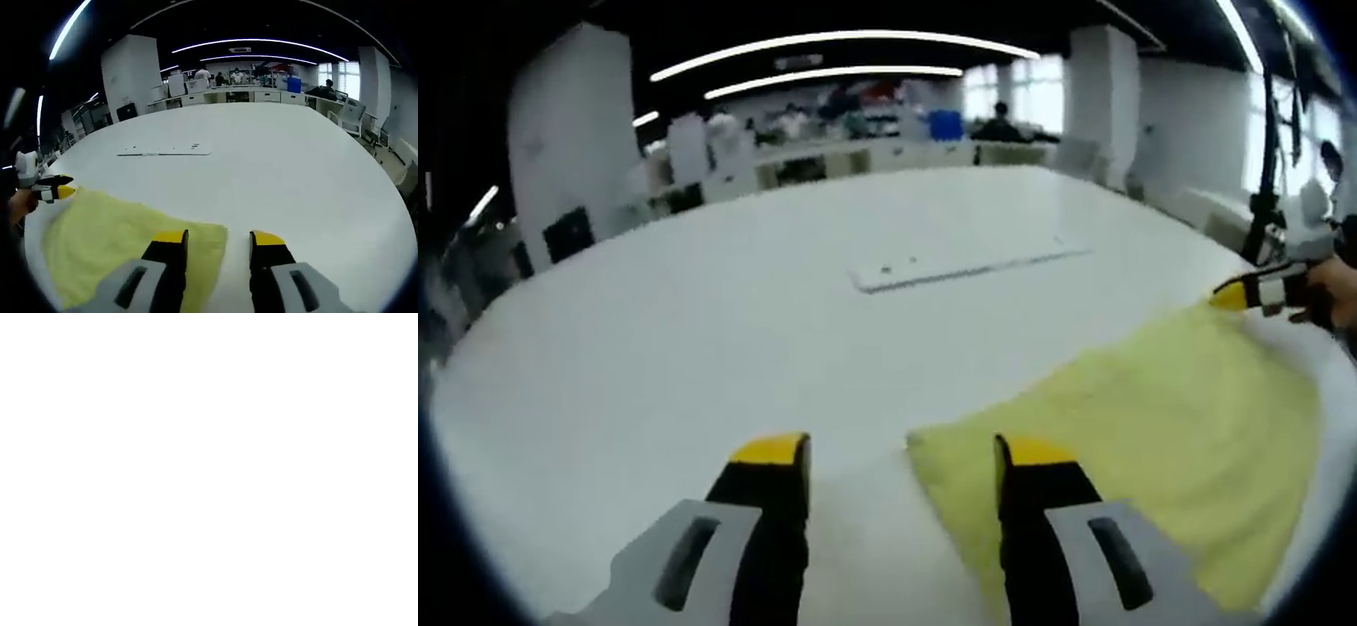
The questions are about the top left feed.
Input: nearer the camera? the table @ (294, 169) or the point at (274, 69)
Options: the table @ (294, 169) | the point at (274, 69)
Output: the table @ (294, 169)
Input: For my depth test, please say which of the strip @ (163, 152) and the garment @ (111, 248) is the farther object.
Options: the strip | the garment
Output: the strip
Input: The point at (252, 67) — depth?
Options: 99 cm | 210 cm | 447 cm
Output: 447 cm
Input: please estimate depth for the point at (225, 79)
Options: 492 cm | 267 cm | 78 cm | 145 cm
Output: 492 cm
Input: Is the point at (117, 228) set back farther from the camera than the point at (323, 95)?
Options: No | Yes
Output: No
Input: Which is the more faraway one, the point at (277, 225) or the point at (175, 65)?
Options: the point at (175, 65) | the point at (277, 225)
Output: the point at (175, 65)
